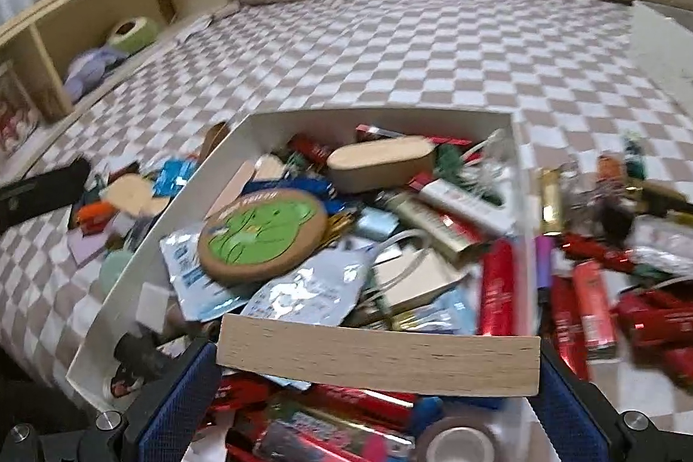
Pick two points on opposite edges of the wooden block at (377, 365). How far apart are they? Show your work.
Real size ~ 1.7 cm
Edge pixels: (376, 389), (380, 330)
Size in pixels = sqrt((380 - 376)**2 + (389 - 330)**2) = 59 px
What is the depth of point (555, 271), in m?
0.236
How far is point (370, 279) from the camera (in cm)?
22.1
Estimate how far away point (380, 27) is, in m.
0.647
